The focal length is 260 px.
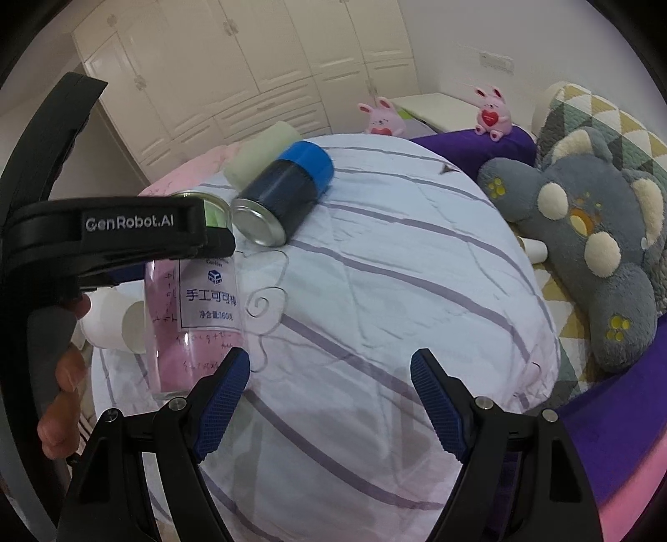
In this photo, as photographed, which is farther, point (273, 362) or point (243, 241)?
point (243, 241)

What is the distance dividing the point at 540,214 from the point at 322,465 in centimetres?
66.8

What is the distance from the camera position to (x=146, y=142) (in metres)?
1.456

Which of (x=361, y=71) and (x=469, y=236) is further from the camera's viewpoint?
(x=361, y=71)

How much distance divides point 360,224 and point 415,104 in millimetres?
1415

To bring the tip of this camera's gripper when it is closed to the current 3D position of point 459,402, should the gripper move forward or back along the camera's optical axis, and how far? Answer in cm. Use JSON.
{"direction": "back", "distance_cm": 5.7}

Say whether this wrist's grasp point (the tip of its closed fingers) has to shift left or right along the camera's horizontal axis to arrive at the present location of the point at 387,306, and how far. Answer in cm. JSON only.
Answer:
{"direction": "right", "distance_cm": 3.8}

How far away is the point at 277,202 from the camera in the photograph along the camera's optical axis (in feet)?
0.702

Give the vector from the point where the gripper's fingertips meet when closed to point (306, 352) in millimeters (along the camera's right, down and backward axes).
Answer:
(-16, 8, -36)

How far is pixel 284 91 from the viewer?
1.451 metres

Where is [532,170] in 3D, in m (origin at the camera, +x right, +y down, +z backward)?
(0.536, -0.304, -0.464)

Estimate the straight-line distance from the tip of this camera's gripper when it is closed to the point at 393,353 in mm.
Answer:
42

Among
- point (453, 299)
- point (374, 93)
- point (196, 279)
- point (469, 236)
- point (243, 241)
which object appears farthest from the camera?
point (374, 93)

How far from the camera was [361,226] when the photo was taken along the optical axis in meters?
0.227

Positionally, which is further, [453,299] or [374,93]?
[374,93]

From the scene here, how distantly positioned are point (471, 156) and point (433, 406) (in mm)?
703

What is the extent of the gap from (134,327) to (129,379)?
0.196ft

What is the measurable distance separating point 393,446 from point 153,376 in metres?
0.135

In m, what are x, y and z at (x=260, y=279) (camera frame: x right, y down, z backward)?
(-0.061, -0.006, -0.223)

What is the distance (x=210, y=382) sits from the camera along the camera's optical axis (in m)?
0.085

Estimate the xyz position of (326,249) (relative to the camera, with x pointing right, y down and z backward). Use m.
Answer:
(-0.002, -0.032, -0.222)

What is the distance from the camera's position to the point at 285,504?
0.343 ft

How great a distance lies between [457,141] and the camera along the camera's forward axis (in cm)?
56.1

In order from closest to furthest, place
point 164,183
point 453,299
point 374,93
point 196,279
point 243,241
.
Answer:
point 196,279 → point 453,299 → point 243,241 → point 164,183 → point 374,93

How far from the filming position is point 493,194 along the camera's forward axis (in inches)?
21.38

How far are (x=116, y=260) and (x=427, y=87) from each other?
2.104m

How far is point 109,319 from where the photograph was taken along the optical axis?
175 millimetres
